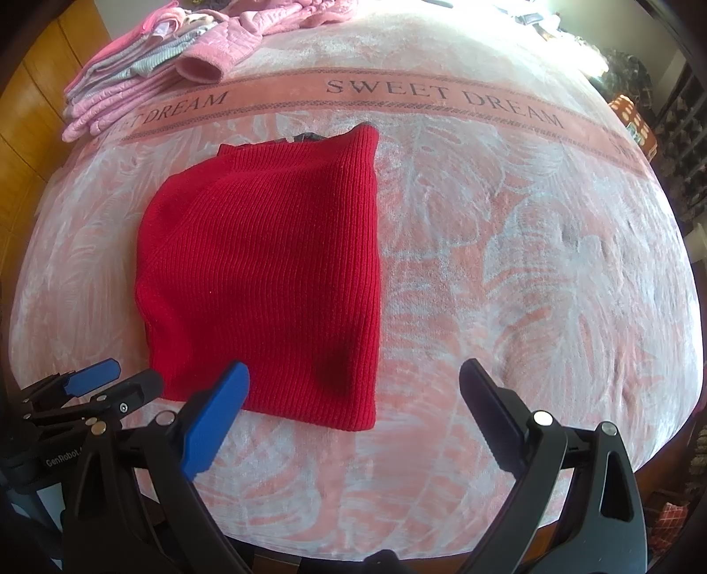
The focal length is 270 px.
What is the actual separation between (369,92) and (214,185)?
0.859 ft

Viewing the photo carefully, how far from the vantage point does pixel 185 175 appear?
233 millimetres

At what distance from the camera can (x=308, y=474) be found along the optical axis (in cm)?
18.4

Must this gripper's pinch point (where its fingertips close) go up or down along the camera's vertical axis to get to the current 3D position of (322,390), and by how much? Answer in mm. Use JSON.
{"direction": "down", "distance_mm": 35}

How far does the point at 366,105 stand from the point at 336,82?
8.6cm

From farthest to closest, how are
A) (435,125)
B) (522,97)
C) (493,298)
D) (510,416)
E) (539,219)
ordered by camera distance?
(522,97)
(435,125)
(539,219)
(493,298)
(510,416)

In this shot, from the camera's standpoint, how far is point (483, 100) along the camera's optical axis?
31.8cm

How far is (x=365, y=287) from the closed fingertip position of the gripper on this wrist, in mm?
69

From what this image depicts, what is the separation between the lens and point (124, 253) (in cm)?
24.7

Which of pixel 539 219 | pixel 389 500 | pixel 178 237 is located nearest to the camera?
pixel 389 500

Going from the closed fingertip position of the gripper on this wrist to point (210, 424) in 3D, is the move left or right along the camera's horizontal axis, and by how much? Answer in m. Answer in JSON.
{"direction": "left", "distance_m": 0.051}

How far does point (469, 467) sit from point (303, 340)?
0.586 feet

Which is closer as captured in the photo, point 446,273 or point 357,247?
point 357,247

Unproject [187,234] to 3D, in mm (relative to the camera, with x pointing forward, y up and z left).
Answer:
(198, 47, 145)

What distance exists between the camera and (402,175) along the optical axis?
0.878ft

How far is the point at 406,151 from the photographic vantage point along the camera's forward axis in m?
0.279

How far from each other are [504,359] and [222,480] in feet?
0.912

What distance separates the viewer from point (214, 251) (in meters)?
0.200

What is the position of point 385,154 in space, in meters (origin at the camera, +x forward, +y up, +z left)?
(0.277, 0.151, -0.033)

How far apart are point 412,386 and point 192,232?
0.740ft

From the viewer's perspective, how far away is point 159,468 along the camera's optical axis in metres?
0.045

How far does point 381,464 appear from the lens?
0.187m

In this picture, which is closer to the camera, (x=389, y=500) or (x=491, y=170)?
(x=389, y=500)

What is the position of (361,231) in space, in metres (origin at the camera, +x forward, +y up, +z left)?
(0.193, 0.041, -0.004)

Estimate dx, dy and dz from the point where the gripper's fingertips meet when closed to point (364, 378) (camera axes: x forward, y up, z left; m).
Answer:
(0.051, -0.025, -0.005)

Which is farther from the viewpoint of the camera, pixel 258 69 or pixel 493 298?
pixel 258 69

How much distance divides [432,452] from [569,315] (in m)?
0.194
